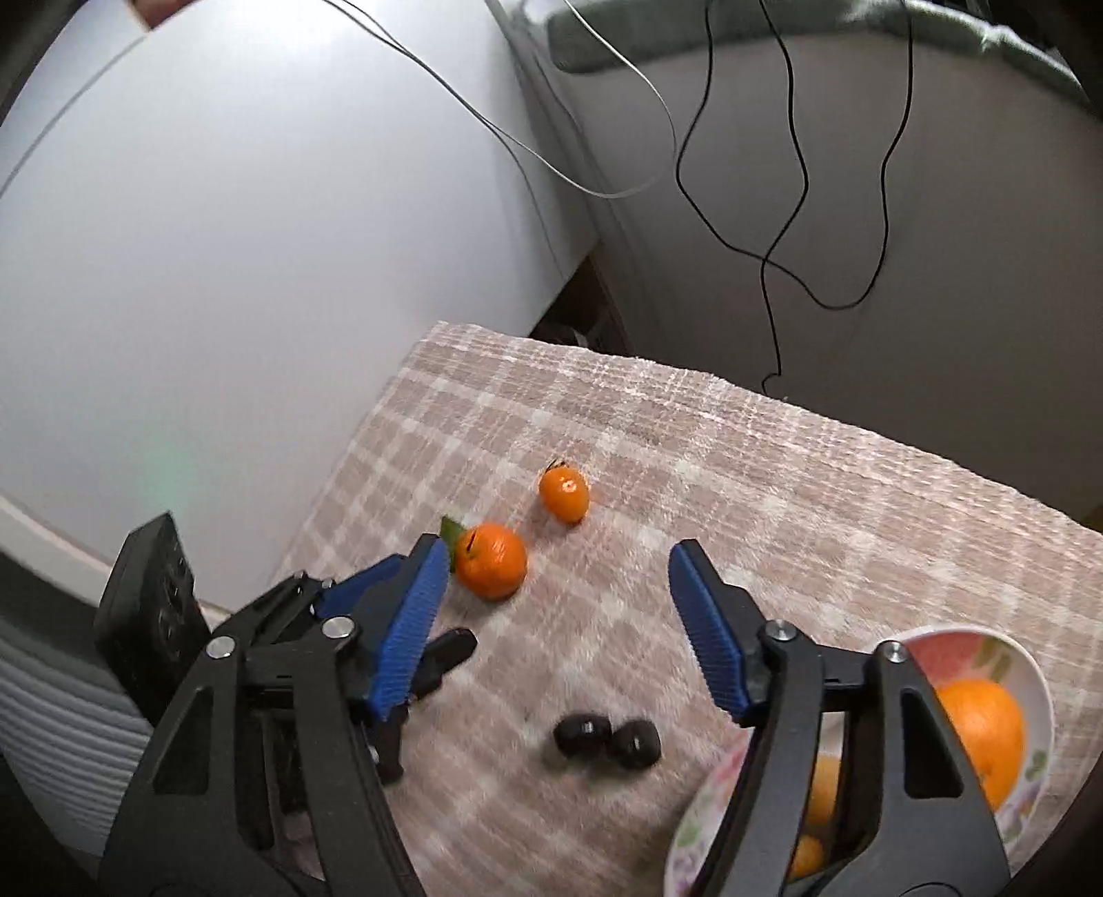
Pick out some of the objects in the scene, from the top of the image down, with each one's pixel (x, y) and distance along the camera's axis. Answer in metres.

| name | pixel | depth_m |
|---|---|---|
| orange fruit | [564, 490] | 0.212 |
| orange fruit | [491, 559] | 0.197 |
| black round object | [577, 734] | 0.145 |
| black round object | [636, 745] | 0.135 |

